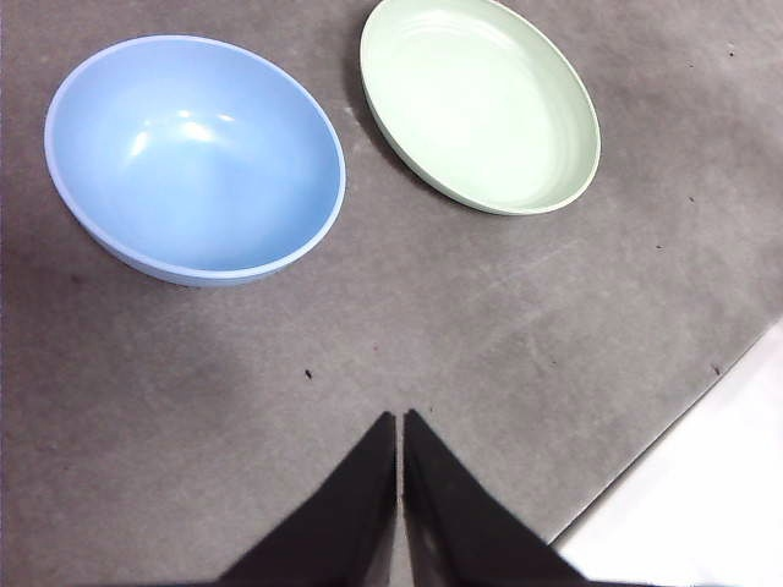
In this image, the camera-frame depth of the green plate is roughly 0.436 m.
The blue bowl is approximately 0.133 m in width.
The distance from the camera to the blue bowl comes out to 0.315 m.
